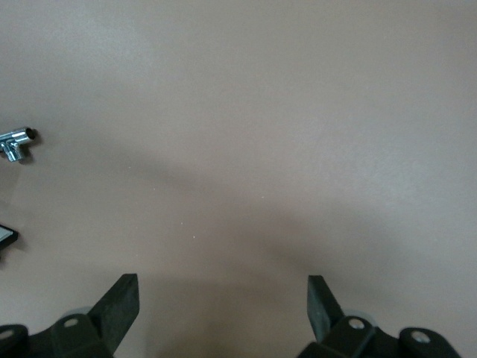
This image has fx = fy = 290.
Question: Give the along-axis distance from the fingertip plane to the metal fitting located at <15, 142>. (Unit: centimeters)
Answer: 20.1cm

